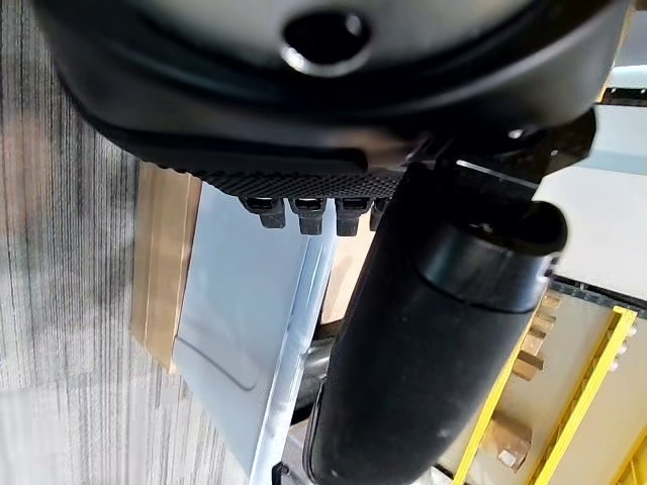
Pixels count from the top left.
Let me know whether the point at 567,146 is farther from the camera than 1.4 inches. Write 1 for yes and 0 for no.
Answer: 1
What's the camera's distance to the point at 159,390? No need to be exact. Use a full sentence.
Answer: Looking through the camera, the point at 159,390 is about 28 inches away.
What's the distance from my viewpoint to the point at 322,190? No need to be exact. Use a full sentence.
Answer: Measured from the camera, the point at 322,190 is 3 inches away.
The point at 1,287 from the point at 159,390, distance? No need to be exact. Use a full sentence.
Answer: As the crow flies, the point at 1,287 to the point at 159,390 is 15 inches.
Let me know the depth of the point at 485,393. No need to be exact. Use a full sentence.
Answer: The distance between the camera and the point at 485,393 comes out to 3 inches.
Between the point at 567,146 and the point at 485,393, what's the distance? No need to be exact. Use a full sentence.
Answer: Measured point to point, the point at 567,146 and the point at 485,393 are 2 inches apart.
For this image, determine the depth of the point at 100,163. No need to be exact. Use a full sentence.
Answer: The photo places the point at 100,163 at a depth of 20 inches.
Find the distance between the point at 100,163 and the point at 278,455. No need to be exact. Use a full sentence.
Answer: Going straight from the point at 100,163 to the point at 278,455 covers 21 inches.
